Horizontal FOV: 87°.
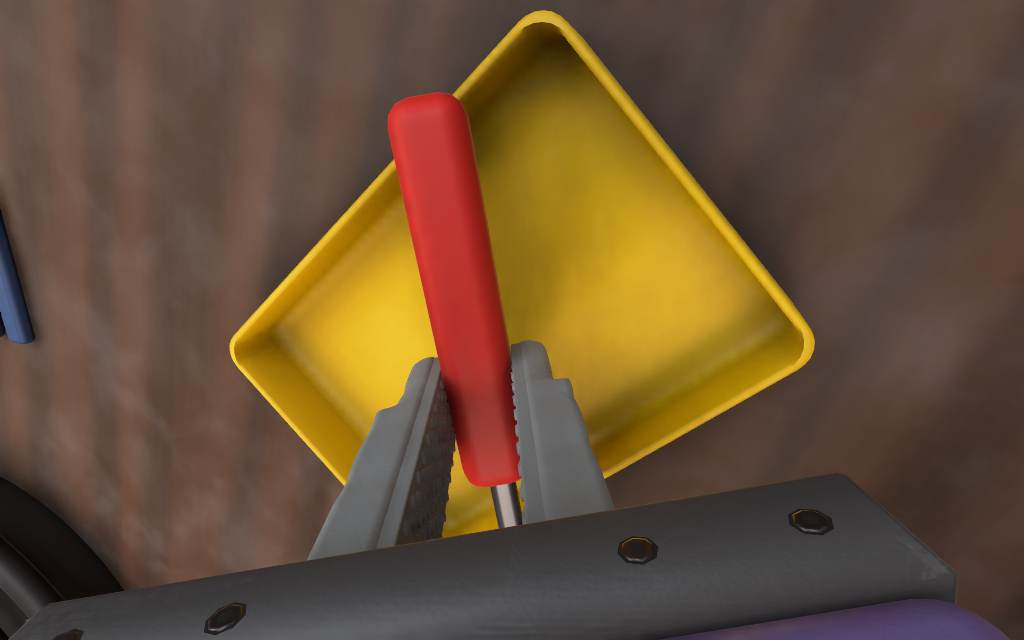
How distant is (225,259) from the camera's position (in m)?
0.244

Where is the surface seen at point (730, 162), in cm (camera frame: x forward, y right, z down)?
(17.5, 7.1, -5.1)

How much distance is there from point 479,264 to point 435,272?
1.3 centimetres

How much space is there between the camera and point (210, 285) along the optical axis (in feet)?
0.823

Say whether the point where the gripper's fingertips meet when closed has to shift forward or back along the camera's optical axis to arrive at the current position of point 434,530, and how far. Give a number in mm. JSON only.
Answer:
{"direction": "back", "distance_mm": 66}

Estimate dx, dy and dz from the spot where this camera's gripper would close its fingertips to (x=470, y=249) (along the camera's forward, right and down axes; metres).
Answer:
(-0.034, -0.002, -0.041)

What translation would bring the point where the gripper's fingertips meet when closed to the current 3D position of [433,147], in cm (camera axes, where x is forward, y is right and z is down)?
(-4.2, -1.1, -6.6)

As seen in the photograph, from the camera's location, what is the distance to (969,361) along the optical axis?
17.4cm

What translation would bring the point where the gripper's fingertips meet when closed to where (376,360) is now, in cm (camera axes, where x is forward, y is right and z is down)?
(5.1, -4.9, -0.4)

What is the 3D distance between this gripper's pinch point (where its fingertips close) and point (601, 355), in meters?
0.049

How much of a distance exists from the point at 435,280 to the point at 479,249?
15 mm

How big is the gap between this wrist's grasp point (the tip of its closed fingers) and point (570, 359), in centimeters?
4.1

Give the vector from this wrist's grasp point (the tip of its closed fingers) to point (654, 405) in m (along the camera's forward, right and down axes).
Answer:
(0.020, 0.063, 0.011)

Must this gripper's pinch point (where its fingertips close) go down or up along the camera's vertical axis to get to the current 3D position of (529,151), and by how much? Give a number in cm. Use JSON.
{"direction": "up", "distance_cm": 8.0}

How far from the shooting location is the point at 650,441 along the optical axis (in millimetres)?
184

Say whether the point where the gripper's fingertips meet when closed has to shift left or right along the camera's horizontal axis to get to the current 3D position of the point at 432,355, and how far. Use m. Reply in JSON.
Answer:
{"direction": "left", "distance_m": 0.024}

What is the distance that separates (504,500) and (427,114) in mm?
126

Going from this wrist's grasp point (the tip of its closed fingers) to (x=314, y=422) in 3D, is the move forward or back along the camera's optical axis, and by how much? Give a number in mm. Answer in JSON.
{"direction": "forward", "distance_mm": 48}

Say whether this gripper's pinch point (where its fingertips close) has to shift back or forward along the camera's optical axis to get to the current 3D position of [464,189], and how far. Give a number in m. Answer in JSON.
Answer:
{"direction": "back", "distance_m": 0.038}

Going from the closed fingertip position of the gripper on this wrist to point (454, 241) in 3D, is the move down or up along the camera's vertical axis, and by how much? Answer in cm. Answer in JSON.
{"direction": "up", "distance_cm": 4.3}
